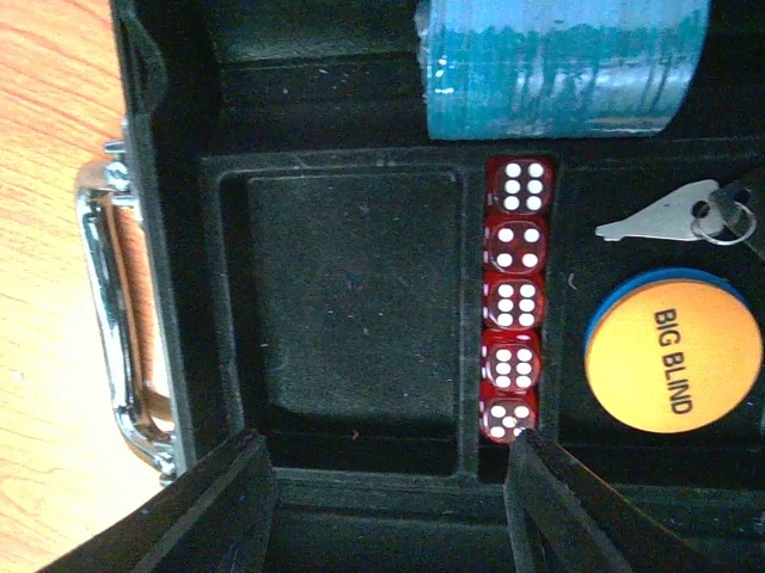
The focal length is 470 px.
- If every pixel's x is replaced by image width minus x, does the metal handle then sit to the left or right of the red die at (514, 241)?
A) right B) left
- A
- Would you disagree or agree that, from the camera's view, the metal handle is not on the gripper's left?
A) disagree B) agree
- A
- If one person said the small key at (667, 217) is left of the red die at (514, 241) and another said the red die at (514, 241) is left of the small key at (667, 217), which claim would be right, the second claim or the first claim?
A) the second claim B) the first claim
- A
